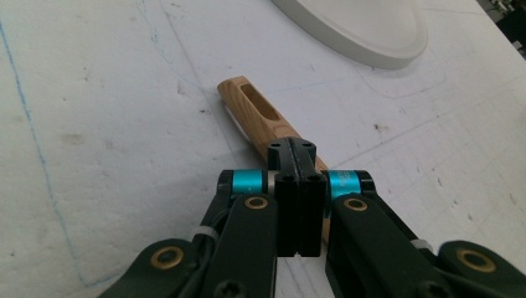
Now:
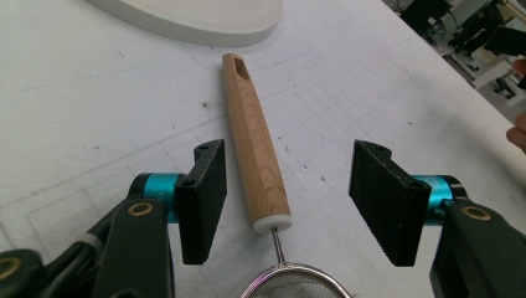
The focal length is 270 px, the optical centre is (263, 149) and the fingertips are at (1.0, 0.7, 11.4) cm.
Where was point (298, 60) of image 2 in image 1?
[437, 88]
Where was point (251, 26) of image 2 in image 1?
[405, 51]
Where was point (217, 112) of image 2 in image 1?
[386, 135]
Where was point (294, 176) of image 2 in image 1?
[449, 211]
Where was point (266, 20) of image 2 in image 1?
[415, 45]
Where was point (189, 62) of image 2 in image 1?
[359, 82]
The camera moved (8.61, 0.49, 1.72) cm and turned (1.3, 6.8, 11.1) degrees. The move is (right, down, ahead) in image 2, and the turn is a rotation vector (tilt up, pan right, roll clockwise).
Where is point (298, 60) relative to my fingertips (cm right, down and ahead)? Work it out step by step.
Match in image 1: (437, 88)
Lens distortion: small
Corrected for the turn = (437, 88) rotated by (-1.3, -6.8, -11.1) degrees = (381, 71)
Parallax in x = 381 - 298 = 83 px
Pixels from centre = 381 - 263 = 118 px
Depth = (focal length × move right - pixels from centre × move ahead) / parallax = (270 × 8.61 - 118 × 1.72) / 83 = (2324.7 - 202.96) / 83 = 2121.74 / 83 = 25.6 cm
Right of the camera = (x - centre x) × depth / focal length = (298 - 263) × 25.6 / 270 = 3.3 cm
Down from the camera = (y - centre y) × depth / focal length = (60 - 149) × 25.6 / 270 = -8.4 cm
Offset = (right, down, depth) - fingertips = (3.3, -8.4, 25.6) - (1.0, 0.7, 11.4) = (2.3, -9.1, 14.2) cm
Would closing now pinch that exact spot? no
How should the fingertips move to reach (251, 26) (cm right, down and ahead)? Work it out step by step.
Match in image 1: (405, 51)
Lens distortion: small
Corrected for the turn = (405, 51) rotated by (-1.3, -6.8, -11.1) degrees = (346, 41)
Parallax in x = 346 - 251 = 95 px
Pixels from centre = 346 - 263 = 83 px
Depth = (focal length × move right - pixels from centre × move ahead) / parallax = (270 × 8.61 - 83 × 1.72) / 95 = (2324.7 - 142.76) / 95 = 2181.94 / 95 = 23.0 cm
Right of the camera = (x - centre x) × depth / focal length = (251 - 263) × 23.0 / 270 = -1.0 cm
Down from the camera = (y - centre y) × depth / focal length = (26 - 149) × 23.0 / 270 = -10.5 cm
Offset = (right, down, depth) - fingertips = (-1.0, -10.5, 23.0) - (1.0, 0.7, 11.4) = (-2.0, -11.2, 11.6) cm
Would closing now pinch that exact spot? no
